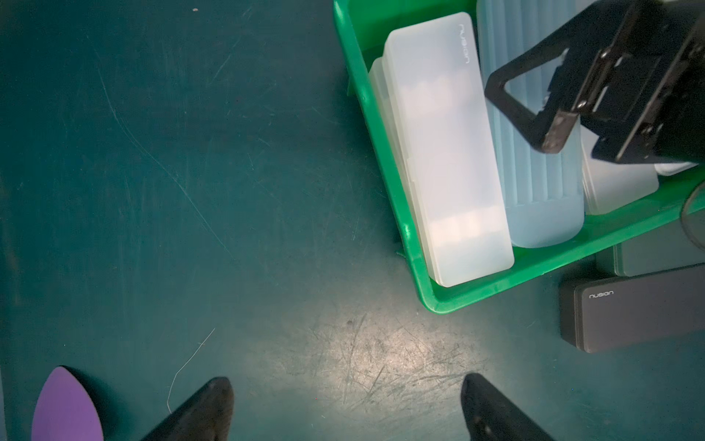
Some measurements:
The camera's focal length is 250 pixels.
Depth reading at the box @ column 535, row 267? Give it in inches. Approximately 8.2in
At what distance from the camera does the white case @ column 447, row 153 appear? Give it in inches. Approximately 7.9in
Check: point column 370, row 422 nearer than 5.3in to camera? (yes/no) No
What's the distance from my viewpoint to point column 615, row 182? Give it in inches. Approximately 9.1in
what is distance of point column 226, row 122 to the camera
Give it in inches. Approximately 9.3in
